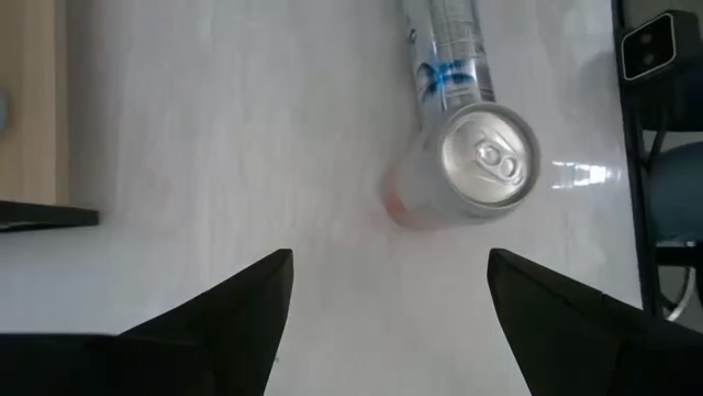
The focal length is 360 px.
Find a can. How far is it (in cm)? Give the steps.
Location: (459, 182)
Edges: (440, 122), (480, 222)
Size in pixels = sqrt((480 - 440)^2 + (222 - 122)^2) = 108 px
True size: about 5.4 cm
Depth = focal length * true size / size in pixels = 360 * 5.4 / 108 = 18.0 cm
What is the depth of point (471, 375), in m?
0.28
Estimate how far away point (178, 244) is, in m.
0.27
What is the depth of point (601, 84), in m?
0.33
